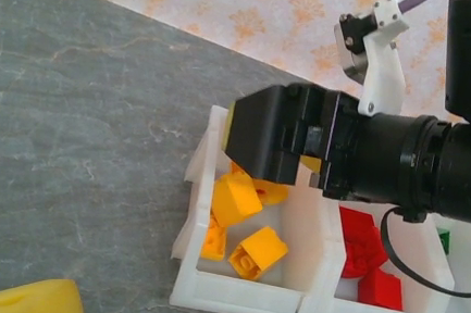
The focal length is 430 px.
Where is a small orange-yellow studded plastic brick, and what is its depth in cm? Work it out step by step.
Position in the image: (236, 202)
Endpoints: (224, 176), (242, 220)
Size in pixels = √((242 − 224)² + (220 − 176)²) = 48 px
Real size ≈ 4.4 cm
Depth = focal length × real size / size in pixels = 430 × 4.4 / 48 = 39.4 cm
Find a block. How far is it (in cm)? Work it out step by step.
Position in the image: (260, 249)
Endpoints: (237, 271), (277, 236)
Size in pixels = √((277 − 237)² + (271 − 236)²) = 53 px
Real size ≈ 4.9 cm
Depth = focal length × real size / size in pixels = 430 × 4.9 / 53 = 39.8 cm
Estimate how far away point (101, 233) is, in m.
0.362
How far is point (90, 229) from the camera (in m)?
0.360
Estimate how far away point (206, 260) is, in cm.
38.8
